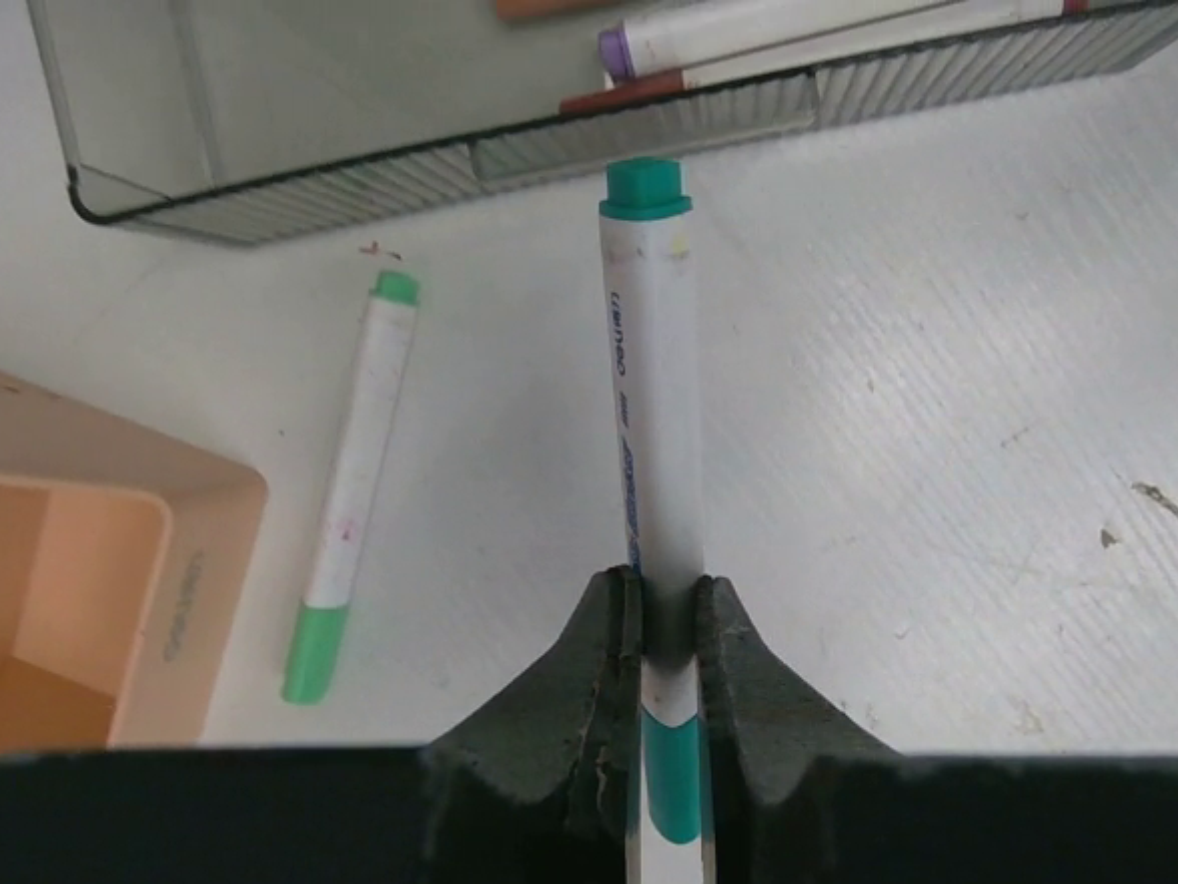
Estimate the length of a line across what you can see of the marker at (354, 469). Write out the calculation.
Physical size ≈ 12.3 cm
Edges: (301, 702), (400, 273)
Size in the image = √((400 - 301)² + (702 - 273)²) = 440 px
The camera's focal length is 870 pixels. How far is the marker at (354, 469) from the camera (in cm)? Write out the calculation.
Depth = focal length × physical size / size in the image = 870 × 12.3 / 440 = 24.3 cm
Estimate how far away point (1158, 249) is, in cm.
21.3
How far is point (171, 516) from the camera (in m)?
0.200
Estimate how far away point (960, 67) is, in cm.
18.2
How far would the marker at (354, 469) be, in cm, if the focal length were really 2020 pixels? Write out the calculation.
Depth = focal length × physical size / size in the image = 2020 × 12.3 / 440 = 56.5 cm
